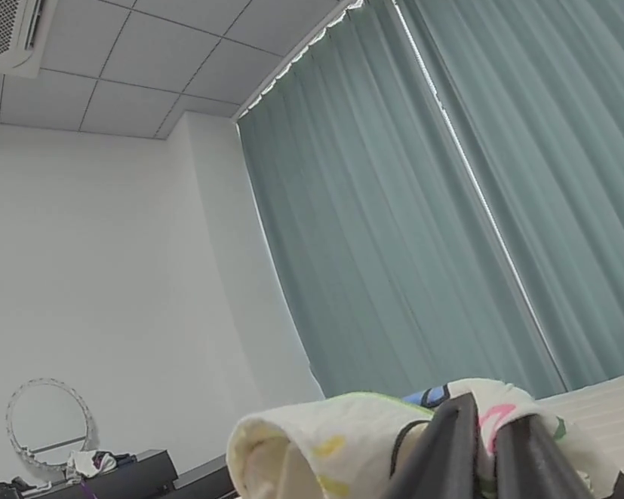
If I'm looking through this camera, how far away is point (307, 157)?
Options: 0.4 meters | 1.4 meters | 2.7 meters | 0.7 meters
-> 2.7 meters
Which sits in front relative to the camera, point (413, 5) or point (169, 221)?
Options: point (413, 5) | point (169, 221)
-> point (413, 5)
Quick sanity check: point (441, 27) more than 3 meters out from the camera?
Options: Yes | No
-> No
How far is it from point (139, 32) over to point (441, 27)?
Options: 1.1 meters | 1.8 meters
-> 1.8 meters
